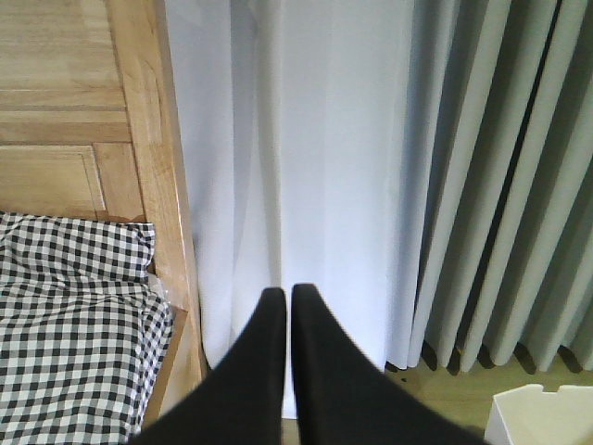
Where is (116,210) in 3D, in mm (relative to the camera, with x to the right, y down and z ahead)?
(-294, 12, 806)

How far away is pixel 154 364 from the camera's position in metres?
0.725

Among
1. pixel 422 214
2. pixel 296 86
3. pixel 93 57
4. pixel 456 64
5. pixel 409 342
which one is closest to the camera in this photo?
pixel 93 57

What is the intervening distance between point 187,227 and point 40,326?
0.287 metres

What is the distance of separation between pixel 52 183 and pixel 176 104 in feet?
0.816

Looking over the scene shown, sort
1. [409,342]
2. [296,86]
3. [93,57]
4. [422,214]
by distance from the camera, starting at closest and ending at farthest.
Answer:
[93,57], [296,86], [422,214], [409,342]

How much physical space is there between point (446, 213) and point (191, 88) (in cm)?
59.7

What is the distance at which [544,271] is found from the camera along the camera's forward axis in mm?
1108

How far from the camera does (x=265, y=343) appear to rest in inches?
3.47

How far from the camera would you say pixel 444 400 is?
47.31 inches

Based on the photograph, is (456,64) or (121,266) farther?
(456,64)

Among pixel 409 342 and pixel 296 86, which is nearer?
pixel 296 86

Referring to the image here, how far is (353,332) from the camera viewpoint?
0.992m

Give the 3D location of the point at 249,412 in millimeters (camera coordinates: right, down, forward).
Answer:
(-5, 30, 66)

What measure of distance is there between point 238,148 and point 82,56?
0.312 m

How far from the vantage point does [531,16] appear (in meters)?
0.825

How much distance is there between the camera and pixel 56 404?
575 mm

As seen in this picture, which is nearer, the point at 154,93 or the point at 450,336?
the point at 154,93

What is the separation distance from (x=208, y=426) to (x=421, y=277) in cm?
110.9

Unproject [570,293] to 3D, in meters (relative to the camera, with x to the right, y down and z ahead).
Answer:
(0.689, 0.216, 1.121)

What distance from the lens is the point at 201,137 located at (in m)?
0.864

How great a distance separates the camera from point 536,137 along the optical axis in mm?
914

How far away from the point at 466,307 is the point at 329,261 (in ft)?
1.521
